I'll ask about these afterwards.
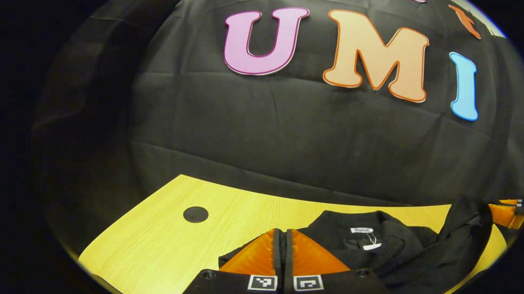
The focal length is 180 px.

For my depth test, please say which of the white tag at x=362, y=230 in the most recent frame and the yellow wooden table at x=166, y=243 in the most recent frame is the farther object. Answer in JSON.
{"result": "white tag"}
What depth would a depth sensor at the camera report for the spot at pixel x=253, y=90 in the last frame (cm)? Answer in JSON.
{"result_cm": 48.7}
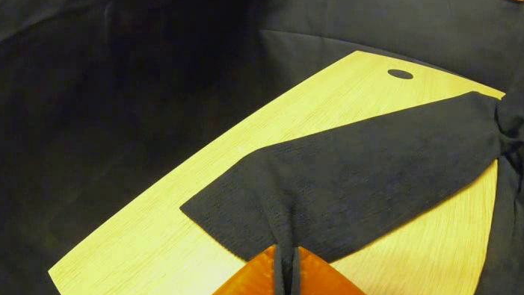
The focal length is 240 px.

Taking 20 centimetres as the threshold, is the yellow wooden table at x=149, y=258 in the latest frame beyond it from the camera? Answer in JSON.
{"result": false}
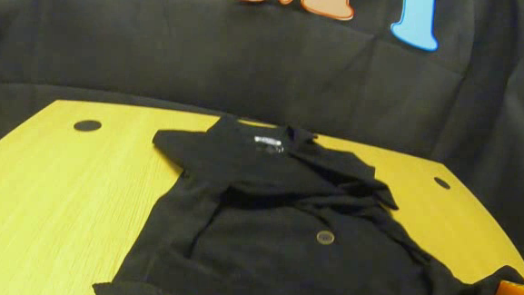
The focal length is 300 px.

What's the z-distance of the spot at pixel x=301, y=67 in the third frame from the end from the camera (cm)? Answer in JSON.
{"result_cm": 42.7}
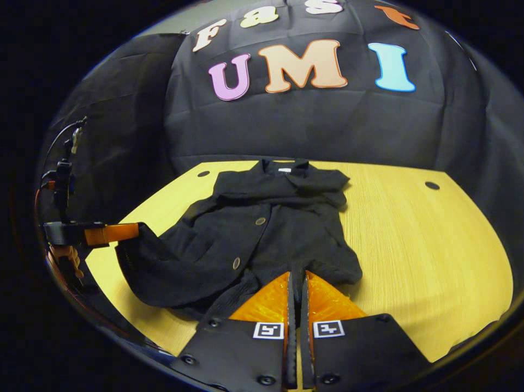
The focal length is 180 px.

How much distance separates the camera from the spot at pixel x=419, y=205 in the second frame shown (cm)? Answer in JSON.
{"result_cm": 14.7}
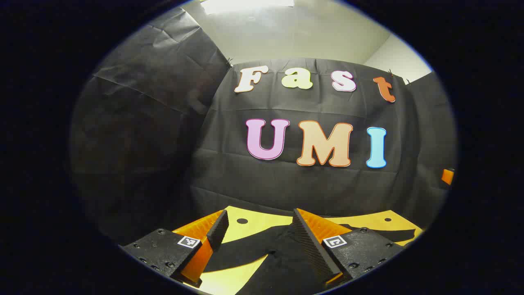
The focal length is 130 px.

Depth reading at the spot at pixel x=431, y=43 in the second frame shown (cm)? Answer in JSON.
{"result_cm": 49.0}
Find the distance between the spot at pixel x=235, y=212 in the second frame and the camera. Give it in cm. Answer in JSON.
{"result_cm": 16.3}
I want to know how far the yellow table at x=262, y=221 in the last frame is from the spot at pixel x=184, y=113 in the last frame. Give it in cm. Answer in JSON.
{"result_cm": 81.9}
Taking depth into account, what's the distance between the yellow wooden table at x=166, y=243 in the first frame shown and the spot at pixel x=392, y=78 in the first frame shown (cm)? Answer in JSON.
{"result_cm": 66.3}
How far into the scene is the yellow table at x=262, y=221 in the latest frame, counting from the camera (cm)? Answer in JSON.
{"result_cm": 52.6}
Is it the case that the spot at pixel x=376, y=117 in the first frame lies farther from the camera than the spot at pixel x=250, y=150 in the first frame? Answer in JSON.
{"result": false}
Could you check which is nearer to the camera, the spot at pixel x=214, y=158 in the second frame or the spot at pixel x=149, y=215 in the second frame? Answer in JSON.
{"result": "spot at pixel x=149, y=215 in the second frame"}
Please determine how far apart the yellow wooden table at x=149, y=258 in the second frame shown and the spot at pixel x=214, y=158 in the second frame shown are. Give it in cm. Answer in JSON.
{"result_cm": 11.6}
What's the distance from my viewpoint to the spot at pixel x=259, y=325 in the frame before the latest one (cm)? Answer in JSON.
{"result_cm": 6.4}
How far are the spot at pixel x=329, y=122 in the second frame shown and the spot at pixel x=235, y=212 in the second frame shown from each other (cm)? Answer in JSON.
{"result_cm": 15.4}
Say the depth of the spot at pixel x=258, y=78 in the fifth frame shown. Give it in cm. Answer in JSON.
{"result_cm": 92.7}
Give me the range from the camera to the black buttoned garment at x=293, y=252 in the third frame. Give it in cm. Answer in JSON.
{"result_cm": 27.9}
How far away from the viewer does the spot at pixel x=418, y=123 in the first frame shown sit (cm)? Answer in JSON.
{"result_cm": 33.2}
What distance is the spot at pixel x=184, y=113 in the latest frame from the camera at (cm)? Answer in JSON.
{"result_cm": 68.1}
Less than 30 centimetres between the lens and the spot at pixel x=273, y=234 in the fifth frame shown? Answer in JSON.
{"result": false}
